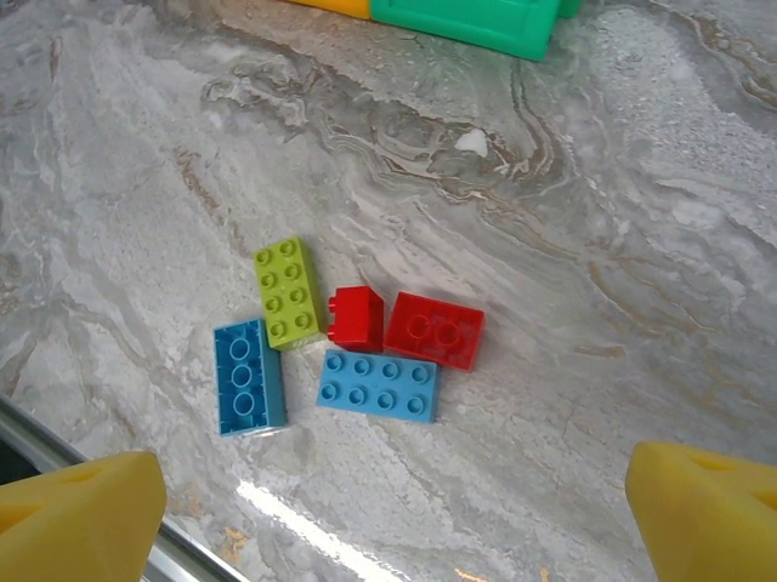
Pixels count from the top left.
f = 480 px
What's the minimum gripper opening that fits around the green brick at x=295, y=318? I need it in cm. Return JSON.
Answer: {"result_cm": 3.5}
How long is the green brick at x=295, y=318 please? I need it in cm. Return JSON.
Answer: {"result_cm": 6.5}
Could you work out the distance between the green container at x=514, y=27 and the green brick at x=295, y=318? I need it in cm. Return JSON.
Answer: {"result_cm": 21.2}
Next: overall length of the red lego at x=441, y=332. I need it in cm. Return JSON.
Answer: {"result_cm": 4.9}
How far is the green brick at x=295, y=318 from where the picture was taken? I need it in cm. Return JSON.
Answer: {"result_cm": 27.5}
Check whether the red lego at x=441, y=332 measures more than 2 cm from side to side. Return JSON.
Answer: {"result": true}
